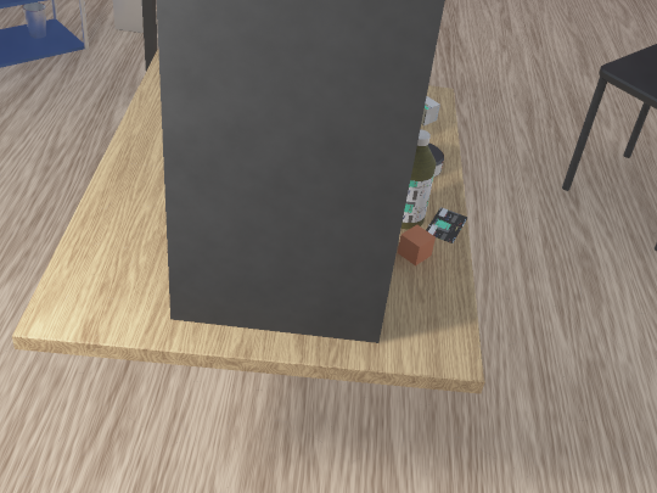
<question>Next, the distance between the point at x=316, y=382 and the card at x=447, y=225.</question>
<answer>70.2 cm</answer>
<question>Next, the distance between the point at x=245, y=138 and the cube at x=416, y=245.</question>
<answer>42.8 cm</answer>
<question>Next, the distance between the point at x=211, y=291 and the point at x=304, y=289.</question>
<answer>13.2 cm</answer>
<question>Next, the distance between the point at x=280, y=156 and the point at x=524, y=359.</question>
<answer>129.6 cm</answer>
